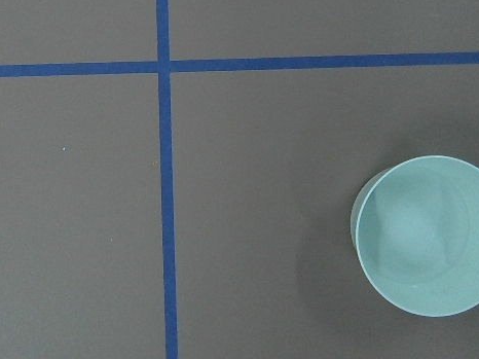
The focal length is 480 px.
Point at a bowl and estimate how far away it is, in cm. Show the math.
Pixel: (429, 219)
Edge pixels: (429, 156), (429, 316)
Size in pixels = 316 - 156 = 160 px
Real size: about 12.1 cm
Depth = focal length * real size / size in pixels = 480 * 12.1 / 160 = 36.3 cm
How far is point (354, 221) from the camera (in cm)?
38.2
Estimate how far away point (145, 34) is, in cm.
40.5
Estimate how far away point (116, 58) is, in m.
0.405
